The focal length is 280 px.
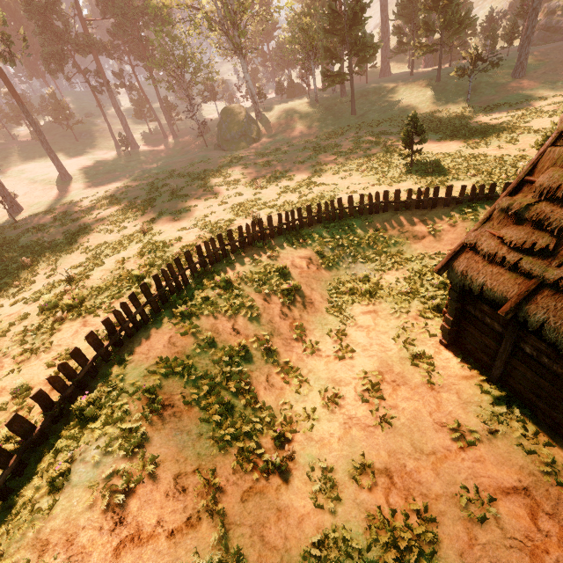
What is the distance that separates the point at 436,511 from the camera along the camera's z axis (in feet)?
21.4

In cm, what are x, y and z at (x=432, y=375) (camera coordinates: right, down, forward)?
(491, 305, 916)

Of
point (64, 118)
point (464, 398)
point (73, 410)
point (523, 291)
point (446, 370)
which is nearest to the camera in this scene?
point (523, 291)

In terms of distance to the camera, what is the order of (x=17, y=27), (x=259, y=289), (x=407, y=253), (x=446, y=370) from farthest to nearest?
(x=17, y=27), (x=407, y=253), (x=259, y=289), (x=446, y=370)

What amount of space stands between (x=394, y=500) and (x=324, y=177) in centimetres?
2164

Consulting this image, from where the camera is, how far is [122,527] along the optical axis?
5.39m

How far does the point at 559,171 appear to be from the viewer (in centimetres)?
661

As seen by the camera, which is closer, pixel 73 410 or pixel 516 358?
pixel 73 410

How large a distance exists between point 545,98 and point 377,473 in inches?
1417

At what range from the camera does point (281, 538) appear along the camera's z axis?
642 centimetres

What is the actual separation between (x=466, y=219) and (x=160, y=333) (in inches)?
594

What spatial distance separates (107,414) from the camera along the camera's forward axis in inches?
277

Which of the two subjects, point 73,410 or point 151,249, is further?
point 151,249

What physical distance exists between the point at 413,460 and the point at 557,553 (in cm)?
281

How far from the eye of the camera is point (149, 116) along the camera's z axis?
5747 cm

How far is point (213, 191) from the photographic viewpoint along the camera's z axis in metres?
25.8

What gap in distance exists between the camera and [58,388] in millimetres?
7039

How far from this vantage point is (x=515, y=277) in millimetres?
6746

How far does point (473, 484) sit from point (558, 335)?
157 inches

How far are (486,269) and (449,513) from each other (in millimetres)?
5884

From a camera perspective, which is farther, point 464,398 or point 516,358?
point 464,398

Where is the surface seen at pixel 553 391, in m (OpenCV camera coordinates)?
(6.66, 2.68, 6.89)

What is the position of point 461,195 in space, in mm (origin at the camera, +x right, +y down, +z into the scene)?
(9371, -4468, 14664)
